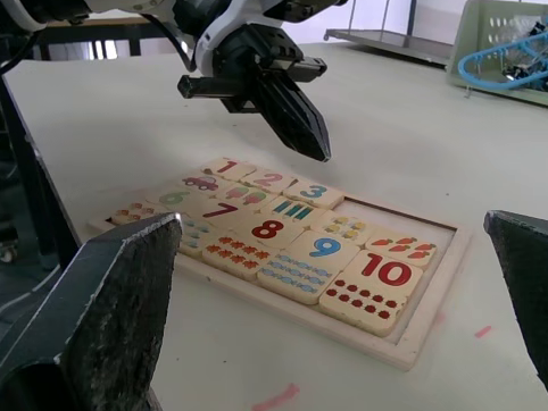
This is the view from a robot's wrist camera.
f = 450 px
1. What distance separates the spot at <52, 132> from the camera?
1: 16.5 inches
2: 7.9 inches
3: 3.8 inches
1
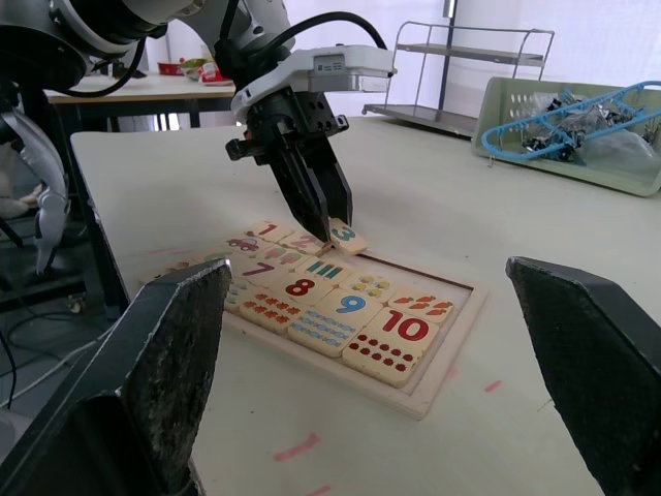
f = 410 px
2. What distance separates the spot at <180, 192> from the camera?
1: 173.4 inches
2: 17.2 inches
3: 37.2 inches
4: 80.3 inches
2
